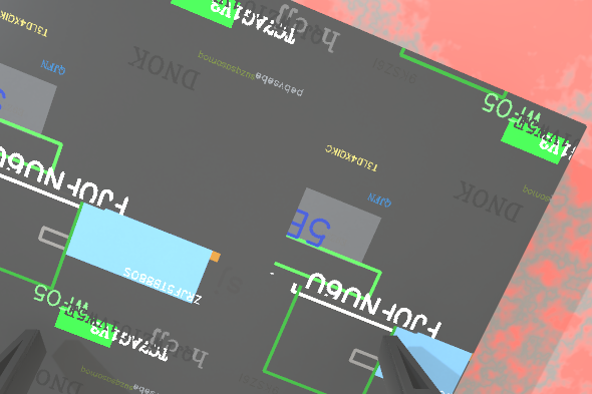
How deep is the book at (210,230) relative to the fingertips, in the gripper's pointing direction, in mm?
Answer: Around 18 mm
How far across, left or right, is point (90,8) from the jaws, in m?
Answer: 0.031 m to the left
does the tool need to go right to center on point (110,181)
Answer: No
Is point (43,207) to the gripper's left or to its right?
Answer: Left
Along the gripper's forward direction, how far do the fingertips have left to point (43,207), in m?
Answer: Around 0.020 m
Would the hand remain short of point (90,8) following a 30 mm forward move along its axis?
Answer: Yes
